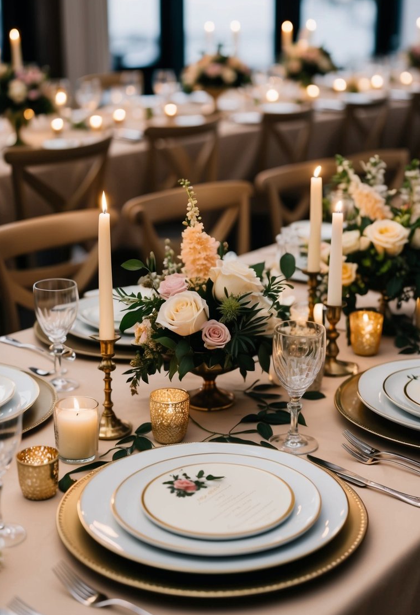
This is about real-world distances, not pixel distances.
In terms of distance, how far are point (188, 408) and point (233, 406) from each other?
0.51ft

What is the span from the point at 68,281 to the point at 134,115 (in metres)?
3.47

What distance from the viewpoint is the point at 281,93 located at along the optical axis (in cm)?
558

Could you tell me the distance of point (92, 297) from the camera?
5.77 ft

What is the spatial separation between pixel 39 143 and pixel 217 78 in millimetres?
1379

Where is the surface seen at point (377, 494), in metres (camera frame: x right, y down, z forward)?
(0.21, 0.24, 1.03)

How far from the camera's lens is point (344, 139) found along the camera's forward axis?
504 centimetres

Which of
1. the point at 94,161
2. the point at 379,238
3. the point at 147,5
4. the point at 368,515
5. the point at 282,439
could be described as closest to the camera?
the point at 368,515

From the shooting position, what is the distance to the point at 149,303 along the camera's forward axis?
124 cm

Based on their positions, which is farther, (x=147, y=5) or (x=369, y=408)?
(x=147, y=5)

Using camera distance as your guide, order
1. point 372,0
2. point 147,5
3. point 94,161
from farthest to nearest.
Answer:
point 372,0 → point 147,5 → point 94,161

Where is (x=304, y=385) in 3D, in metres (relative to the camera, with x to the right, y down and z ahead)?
(0.13, 0.11, 1.14)

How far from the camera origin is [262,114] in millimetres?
4290

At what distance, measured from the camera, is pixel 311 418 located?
1259 mm

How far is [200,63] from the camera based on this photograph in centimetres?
483

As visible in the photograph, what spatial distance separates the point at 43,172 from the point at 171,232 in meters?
0.80

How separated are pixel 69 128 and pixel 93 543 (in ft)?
12.2

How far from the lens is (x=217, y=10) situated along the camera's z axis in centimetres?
875

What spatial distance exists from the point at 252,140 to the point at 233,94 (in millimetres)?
1265

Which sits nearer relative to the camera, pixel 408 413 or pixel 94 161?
pixel 408 413

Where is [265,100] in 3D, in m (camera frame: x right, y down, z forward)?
(0.37, -1.38, 5.38)

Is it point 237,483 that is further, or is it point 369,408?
point 369,408

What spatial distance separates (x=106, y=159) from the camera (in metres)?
3.31
